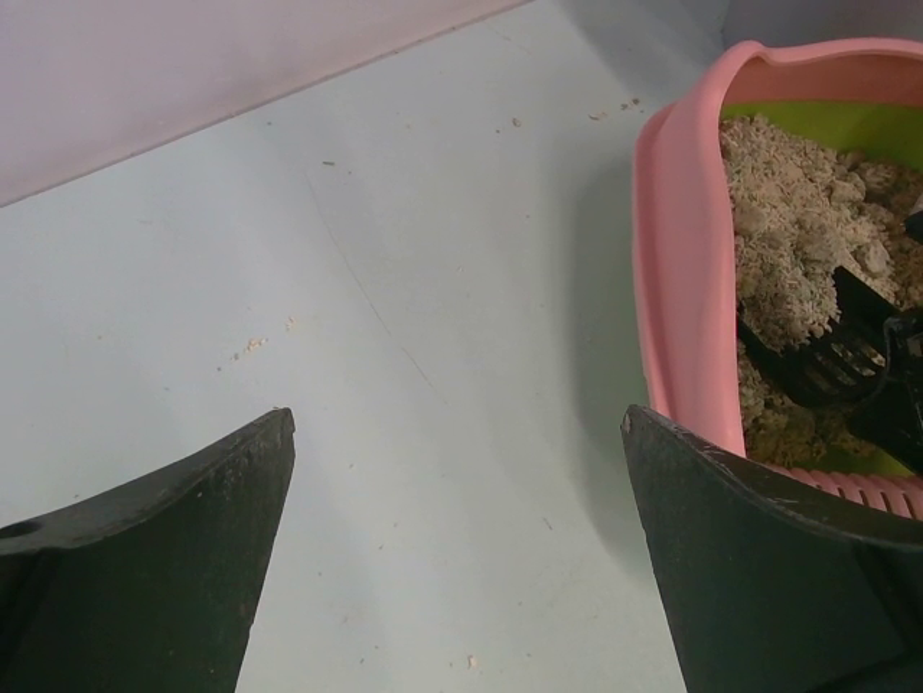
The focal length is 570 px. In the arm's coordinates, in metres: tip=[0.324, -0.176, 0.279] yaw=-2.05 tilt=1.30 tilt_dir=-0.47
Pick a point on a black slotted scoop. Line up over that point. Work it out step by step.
Black slotted scoop: pixel (863, 367)
Spot straight below the gripper: (479, 531)
Gap right in the image ≈ 0.266 m
Gap up in the image ≈ 0.099 m
Image right, in the arm's axes = (cos(yaw), sin(yaw)) = (cos(-2.05), sin(-2.05)) = (-0.461, -0.887)
Image up, in the arm's axes = (-sin(yaw), cos(yaw)) = (0.887, -0.461)
Move = gap right × image right + gap up × image up = 0.266 × (-0.461, -0.887) + 0.099 × (0.887, -0.461) = (-0.035, -0.282) m
New position = tip + move = (0.324, -0.176) + (-0.035, -0.282) = (0.289, -0.458) m
Length of the move = √((-0.035)² + (-0.282)²) = 0.284 m
Lined up to begin with (within 0.02 m)? 0.284 ≥ 0.02, so no
